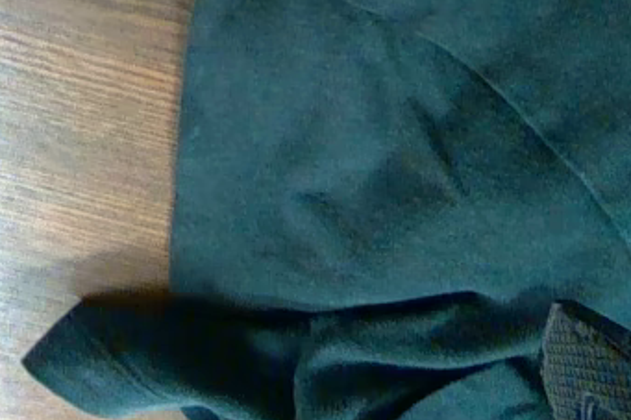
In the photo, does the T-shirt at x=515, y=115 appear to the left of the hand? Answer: no
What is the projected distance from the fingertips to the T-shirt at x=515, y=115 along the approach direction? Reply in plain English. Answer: The T-shirt at x=515, y=115 lies ahead of the gripper tips, along the gripper axis, by 8.6 cm.
